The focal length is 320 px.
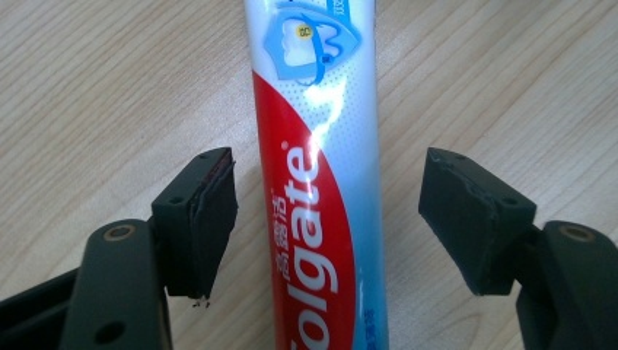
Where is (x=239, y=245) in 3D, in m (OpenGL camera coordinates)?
(-0.028, -0.028, -0.127)

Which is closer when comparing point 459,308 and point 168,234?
point 168,234

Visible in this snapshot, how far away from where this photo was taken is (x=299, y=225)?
0.315 feet

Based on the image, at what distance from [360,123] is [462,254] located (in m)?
0.047

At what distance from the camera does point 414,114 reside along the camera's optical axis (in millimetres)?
130

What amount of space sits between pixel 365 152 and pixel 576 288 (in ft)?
0.197

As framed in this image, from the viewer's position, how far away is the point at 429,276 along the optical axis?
0.130 meters

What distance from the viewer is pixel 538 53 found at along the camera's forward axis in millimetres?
131

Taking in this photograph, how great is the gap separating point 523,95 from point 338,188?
0.314 ft

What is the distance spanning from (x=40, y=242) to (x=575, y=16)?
237 millimetres

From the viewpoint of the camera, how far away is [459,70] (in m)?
0.130

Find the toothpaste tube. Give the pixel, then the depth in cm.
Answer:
(317,190), 9.5 cm

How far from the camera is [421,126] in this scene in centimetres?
13.0

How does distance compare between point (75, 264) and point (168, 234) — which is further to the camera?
point (75, 264)

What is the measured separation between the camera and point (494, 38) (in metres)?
0.131

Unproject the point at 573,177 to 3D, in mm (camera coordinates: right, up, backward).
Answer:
(111, -1, -131)

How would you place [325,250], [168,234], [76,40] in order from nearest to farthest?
[168,234] < [325,250] < [76,40]

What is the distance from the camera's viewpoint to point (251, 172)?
0.420 ft
